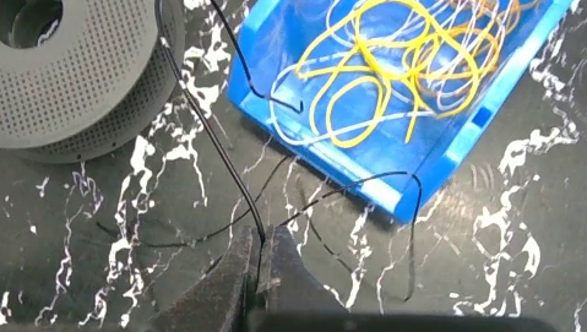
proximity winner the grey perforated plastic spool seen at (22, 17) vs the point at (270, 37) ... point at (270, 37)
